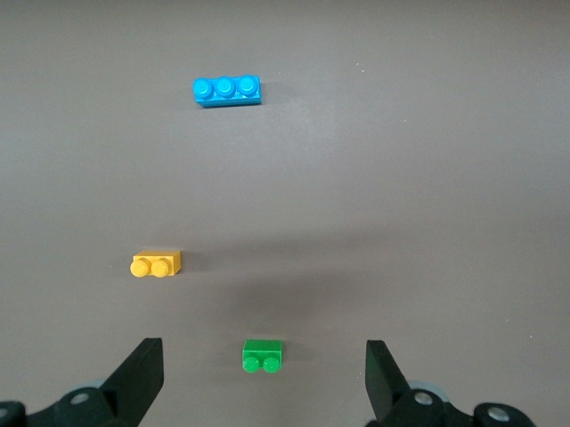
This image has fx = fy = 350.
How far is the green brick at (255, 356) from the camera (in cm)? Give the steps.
Real span ~ 6.3 cm
Endpoints: (242, 356), (281, 356)
Span in the image = 281 - 242 = 39 px
Distance = focal length * real span / span in the image = 350 * 6.3 / 39 = 56.5 cm
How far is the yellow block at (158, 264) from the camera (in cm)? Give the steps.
Real span ~ 7.2 cm
Endpoints: (131, 264), (180, 264)
Span in the image = 180 - 131 = 49 px
Distance = focal length * real span / span in the image = 350 * 7.2 / 49 = 51.4 cm
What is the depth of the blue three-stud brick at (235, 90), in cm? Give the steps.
Real span ~ 9.4 cm
Endpoints: (194, 93), (260, 89)
Span in the image = sqrt((260 - 194)**2 + (93 - 89)**2) = 66 px
Distance = focal length * real span / span in the image = 350 * 9.4 / 66 = 49.8 cm
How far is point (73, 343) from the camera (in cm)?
59.2
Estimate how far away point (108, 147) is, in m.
0.544
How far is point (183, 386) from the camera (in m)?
0.606
